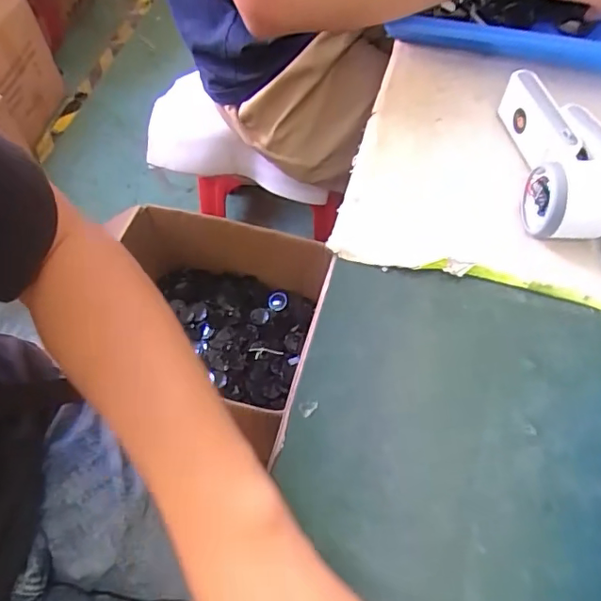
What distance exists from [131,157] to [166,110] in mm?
632

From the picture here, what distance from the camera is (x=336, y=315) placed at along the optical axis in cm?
40.9

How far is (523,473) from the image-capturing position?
34.9cm

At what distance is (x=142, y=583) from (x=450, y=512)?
0.28 metres

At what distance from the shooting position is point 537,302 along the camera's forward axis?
1.350 ft

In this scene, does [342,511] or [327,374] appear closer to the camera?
[342,511]

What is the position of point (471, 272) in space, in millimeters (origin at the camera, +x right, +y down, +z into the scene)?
(133, -21, 418)

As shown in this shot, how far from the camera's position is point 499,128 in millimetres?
489

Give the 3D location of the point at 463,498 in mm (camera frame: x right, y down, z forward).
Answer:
(104, 126, 337)

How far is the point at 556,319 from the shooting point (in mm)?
405

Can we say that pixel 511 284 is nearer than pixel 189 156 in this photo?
Yes

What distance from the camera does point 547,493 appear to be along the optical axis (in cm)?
34.4

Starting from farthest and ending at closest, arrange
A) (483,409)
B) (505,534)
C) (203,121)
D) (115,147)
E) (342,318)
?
(115,147) > (203,121) > (342,318) > (483,409) > (505,534)

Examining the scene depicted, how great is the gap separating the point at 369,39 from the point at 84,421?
1.968 ft

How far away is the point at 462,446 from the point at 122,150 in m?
1.32

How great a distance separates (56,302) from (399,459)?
24.2 cm

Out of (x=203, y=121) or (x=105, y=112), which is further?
(x=105, y=112)

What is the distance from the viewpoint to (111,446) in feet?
1.52

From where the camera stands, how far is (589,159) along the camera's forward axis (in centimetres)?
41.8

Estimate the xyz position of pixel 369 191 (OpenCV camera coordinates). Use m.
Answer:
(0.059, -0.094, 0.461)

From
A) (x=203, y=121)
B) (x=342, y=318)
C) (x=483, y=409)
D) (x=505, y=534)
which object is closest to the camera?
(x=505, y=534)

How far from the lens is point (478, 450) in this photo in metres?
0.35

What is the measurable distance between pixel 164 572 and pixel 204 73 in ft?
1.98
